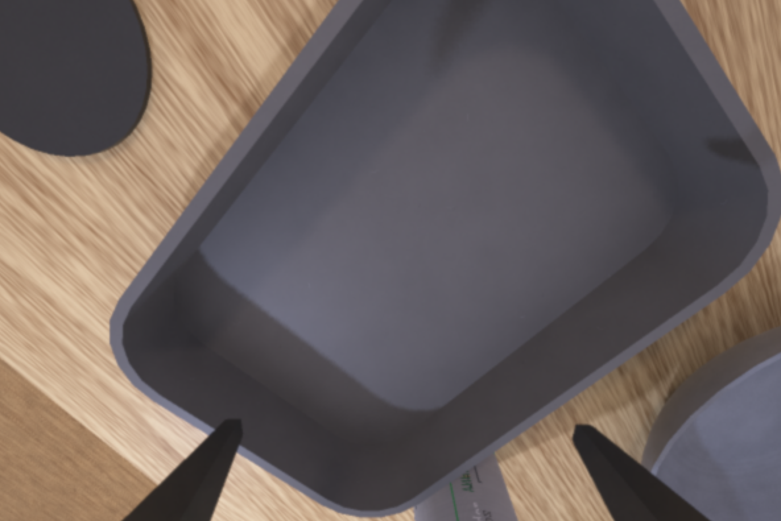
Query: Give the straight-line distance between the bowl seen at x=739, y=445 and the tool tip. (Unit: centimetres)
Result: 26.3 cm
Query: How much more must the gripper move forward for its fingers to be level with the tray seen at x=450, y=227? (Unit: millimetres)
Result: 97 mm
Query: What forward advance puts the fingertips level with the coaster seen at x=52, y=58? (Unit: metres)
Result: 0.094 m
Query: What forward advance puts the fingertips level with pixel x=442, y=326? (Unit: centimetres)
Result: 9.8 cm
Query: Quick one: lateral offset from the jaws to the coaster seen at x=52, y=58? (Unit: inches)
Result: Left 5.7 in
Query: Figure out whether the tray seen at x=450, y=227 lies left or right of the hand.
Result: Right
